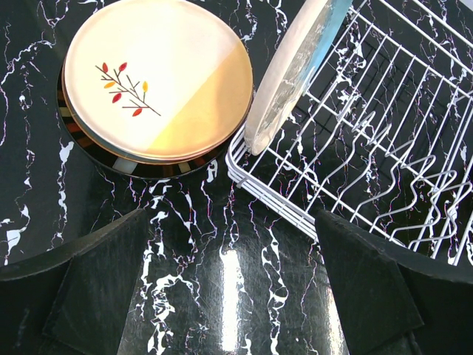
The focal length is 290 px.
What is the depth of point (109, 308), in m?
0.101
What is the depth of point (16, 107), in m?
0.341
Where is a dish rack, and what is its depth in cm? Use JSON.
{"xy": [372, 149], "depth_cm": 44.2}
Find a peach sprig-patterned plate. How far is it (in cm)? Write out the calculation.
Position in the image: (158, 78)
Edges: (63, 81), (252, 81)
Apparent size = 252 - 63 = 189 px
Physical size ≈ 20.9 cm
Distance from the camera = focal length × physical size / apparent size = 290 × 20.9 / 189 = 32.1 cm
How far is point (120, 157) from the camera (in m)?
0.327
